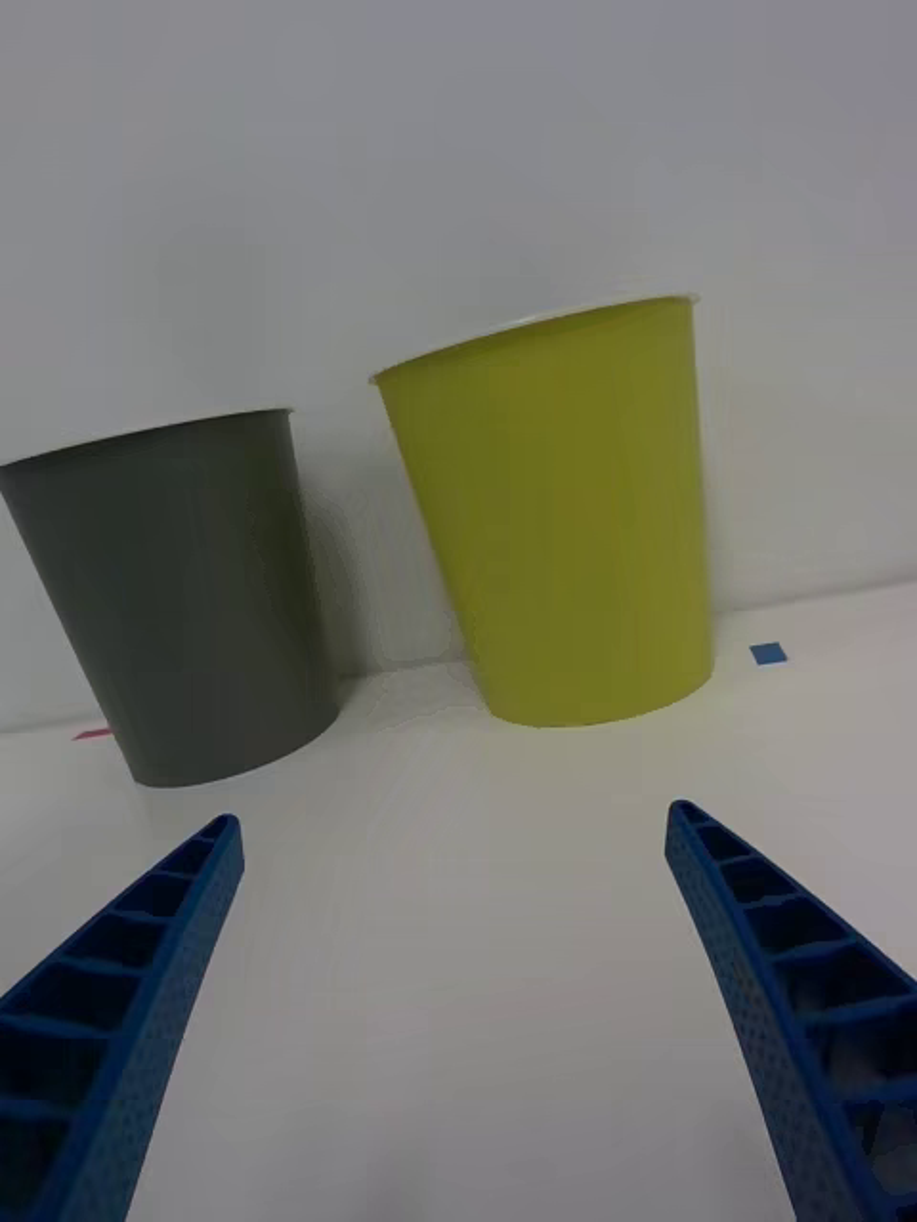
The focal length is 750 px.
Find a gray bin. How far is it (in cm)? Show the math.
Position in the image: (190, 592)
Opposite edges: (140, 432), (210, 780)
Apparent span = √((210 − 140)² + (780 − 432)²) = 355 px
Actual span ≈ 22.9 cm
Depth = focal length × actual span ÷ apparent span = 750 × 22.9 ÷ 355 = 48.4 cm
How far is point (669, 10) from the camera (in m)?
0.493
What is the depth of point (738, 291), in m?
0.539
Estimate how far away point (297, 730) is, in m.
0.527
